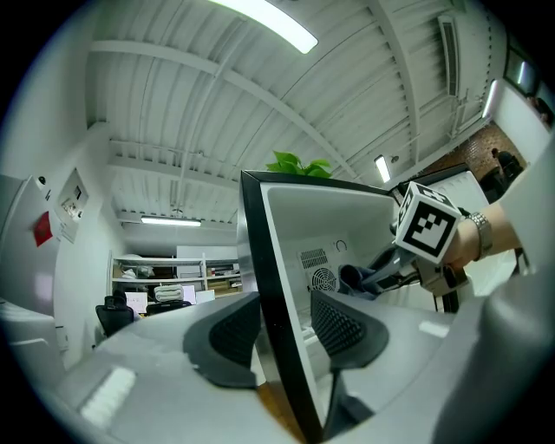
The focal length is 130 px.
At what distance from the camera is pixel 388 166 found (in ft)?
8.27

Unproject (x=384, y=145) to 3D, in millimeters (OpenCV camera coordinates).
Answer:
(2121, -1674, 2051)

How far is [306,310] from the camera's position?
0.30 m

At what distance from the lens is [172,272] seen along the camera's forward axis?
3124mm

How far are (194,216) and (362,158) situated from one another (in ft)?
13.58

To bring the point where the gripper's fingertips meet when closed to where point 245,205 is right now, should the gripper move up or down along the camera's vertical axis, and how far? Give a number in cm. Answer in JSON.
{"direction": "up", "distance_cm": 7.6}

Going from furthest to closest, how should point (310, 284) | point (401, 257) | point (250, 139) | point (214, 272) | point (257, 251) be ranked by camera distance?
point (214, 272)
point (250, 139)
point (310, 284)
point (401, 257)
point (257, 251)

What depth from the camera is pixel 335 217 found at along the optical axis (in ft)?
0.99

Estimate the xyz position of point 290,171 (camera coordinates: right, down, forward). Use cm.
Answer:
(2.5, -15.4, 35.4)

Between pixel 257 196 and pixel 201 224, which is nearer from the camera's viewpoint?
pixel 257 196

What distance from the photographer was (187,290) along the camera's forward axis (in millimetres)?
1957

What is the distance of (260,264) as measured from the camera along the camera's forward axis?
0.380 feet

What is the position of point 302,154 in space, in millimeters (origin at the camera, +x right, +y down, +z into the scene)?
(349, -1240, 2109)

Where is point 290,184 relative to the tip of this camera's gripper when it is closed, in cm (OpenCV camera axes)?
(0.3, -11.1, 6.6)

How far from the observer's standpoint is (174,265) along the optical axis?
2.72 metres

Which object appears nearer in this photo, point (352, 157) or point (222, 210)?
point (352, 157)

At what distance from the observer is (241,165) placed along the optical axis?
6.710 feet

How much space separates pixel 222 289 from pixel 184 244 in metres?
1.97

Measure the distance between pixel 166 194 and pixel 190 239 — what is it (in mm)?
1850

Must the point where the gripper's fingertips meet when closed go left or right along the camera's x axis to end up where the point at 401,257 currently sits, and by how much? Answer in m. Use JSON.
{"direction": "right", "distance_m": 0.160}

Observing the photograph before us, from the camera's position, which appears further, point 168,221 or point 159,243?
point 159,243

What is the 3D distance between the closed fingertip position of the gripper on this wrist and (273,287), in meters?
0.02

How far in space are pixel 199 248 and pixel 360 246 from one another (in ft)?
14.29

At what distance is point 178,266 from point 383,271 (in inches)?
167.90

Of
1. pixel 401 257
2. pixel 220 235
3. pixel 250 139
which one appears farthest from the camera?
pixel 220 235

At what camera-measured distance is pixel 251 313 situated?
81 mm

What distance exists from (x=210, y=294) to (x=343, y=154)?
12.118 ft
